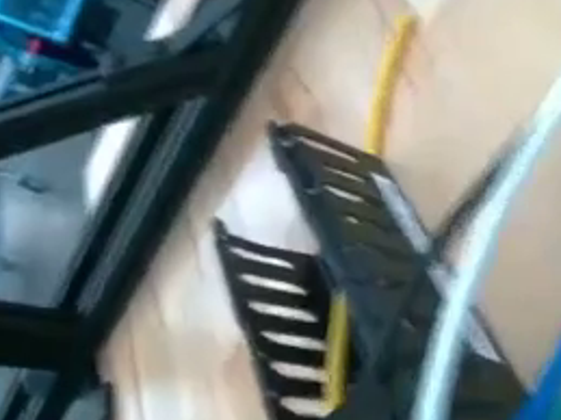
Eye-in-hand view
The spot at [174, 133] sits 40.0 centimeters from the camera.
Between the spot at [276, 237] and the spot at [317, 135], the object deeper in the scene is the spot at [276, 237].
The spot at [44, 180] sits 404.5 centimeters from the camera.
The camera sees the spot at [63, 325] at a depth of 47.7 centimeters.
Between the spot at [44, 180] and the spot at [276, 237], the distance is 392.3 centimeters.
